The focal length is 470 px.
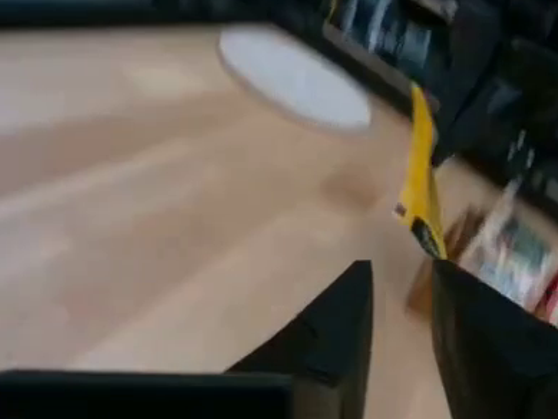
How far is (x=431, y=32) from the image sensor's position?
0.284 meters

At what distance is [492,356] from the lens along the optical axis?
60 millimetres

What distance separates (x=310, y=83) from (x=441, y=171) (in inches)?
7.51

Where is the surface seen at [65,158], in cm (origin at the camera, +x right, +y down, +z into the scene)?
(-12.6, -3.1, 29.5)

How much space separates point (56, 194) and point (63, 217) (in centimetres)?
1.8

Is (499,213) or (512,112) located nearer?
(512,112)

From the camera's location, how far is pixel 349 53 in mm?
695

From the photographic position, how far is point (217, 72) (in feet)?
1.568

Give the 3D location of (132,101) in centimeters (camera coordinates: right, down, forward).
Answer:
(-11.1, -8.4, 37.3)

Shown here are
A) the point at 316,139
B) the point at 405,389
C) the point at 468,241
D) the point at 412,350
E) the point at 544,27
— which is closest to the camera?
the point at 544,27

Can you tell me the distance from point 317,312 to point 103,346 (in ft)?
0.556

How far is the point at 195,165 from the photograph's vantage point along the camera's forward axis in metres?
0.346

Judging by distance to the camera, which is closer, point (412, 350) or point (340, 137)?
point (412, 350)

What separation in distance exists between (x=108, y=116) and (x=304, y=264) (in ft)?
0.568

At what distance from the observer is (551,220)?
0.581 meters

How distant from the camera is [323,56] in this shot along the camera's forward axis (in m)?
0.660

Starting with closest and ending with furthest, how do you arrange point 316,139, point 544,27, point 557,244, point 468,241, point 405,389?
1. point 544,27
2. point 405,389
3. point 468,241
4. point 316,139
5. point 557,244

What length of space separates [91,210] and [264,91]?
0.850 feet

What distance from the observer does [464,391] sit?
69mm

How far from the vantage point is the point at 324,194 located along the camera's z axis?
393 millimetres

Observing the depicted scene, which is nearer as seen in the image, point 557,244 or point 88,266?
point 88,266

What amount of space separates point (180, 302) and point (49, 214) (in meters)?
0.082

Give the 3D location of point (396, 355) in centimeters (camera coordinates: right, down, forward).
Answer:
(7.4, 9.1, 28.3)
